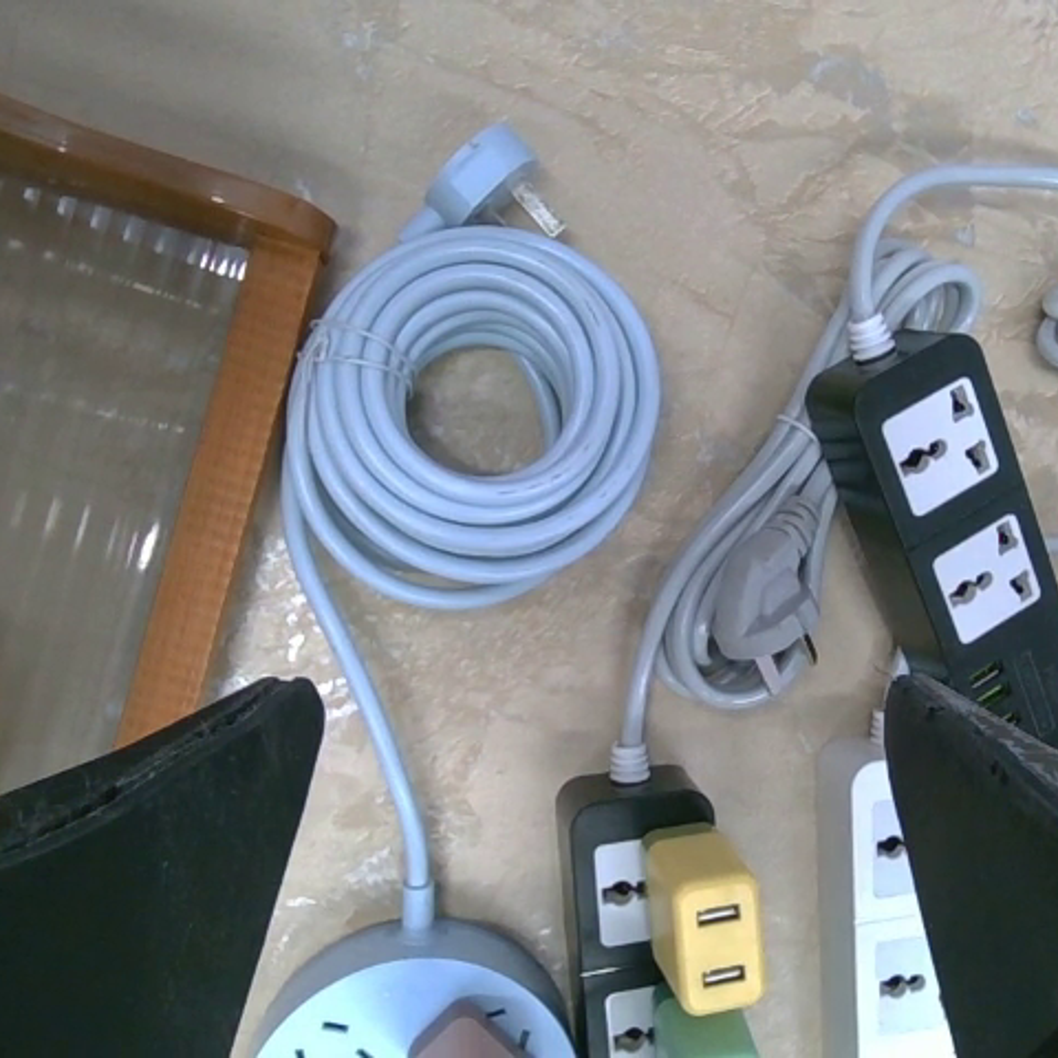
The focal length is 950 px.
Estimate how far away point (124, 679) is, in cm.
29.9
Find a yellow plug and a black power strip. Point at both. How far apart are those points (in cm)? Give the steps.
Yellow plug: at (699, 882), depth ~ 26.6 cm
Black power strip: at (902, 408), depth ~ 28.9 cm
Offset in the image plane ~ 15.0 cm
Depth offset = 28.9 - 26.6 = 2.3 cm
Straight-line distance = sqrt(offset in the image plane**2 + depth offset**2) = sqrt(15.0**2 + 2.3**2) = 15.2 cm
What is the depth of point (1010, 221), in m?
0.366
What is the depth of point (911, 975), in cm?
32.9
